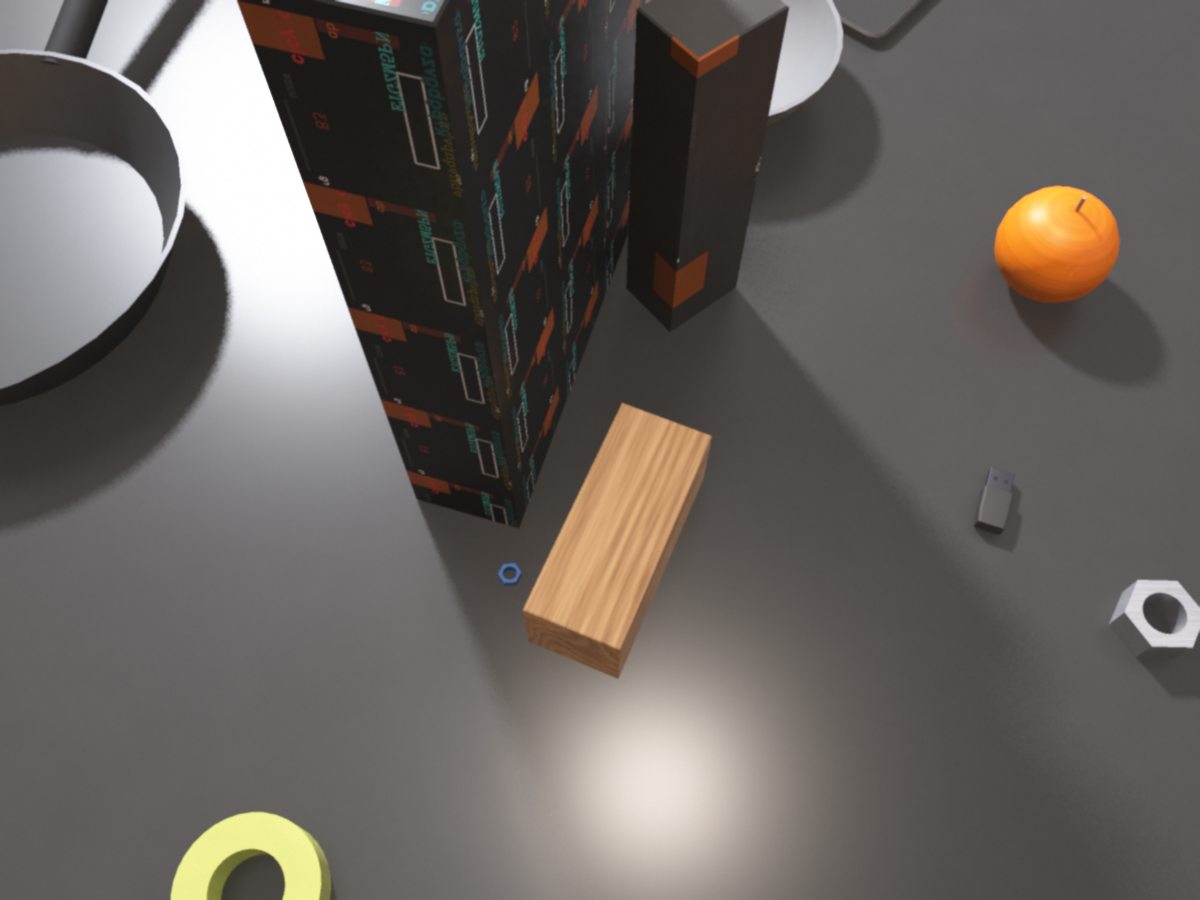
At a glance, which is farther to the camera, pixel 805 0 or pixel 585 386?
pixel 805 0

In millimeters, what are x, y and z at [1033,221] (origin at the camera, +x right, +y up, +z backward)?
(225, 119, -561)

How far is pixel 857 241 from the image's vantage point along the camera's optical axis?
24.36 inches

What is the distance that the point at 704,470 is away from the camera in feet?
1.76

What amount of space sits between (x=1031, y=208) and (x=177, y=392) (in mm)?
460

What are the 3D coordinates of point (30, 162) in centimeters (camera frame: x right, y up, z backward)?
(-33.8, 17.1, -64.0)

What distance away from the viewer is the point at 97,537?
0.54 m

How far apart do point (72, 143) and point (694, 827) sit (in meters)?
0.53

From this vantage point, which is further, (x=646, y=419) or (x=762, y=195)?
(x=762, y=195)

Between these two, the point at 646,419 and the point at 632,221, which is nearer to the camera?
the point at 646,419

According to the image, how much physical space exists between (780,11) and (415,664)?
12.86 inches

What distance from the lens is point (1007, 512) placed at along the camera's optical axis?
0.53 m

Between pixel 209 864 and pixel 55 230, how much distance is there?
374 mm

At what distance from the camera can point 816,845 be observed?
469mm

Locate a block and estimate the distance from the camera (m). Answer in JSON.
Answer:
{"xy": [617, 540], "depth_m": 0.484}

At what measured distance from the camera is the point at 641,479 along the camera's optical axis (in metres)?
0.50

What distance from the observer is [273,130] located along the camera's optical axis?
657 millimetres

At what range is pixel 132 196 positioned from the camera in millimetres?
628
